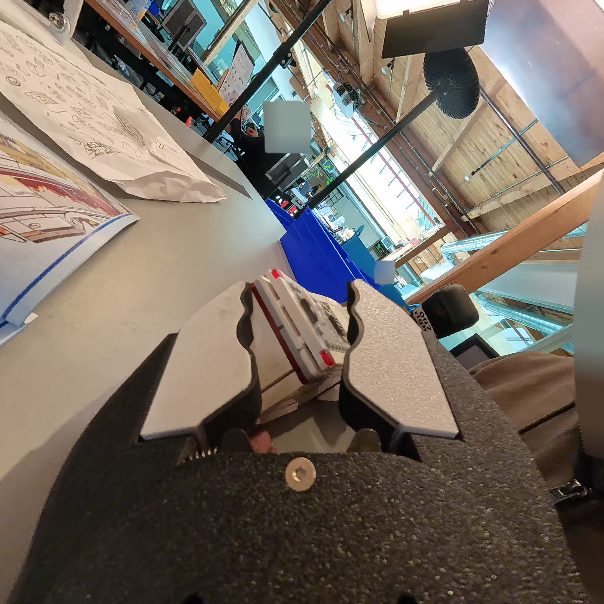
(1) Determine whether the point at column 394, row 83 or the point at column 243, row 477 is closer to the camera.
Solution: It's the point at column 243, row 477.
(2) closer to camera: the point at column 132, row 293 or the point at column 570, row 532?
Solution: The closer one is the point at column 132, row 293.
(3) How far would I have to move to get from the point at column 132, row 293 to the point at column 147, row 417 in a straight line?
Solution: approx 13.5 cm
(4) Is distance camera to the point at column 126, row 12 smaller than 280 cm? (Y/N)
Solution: Y
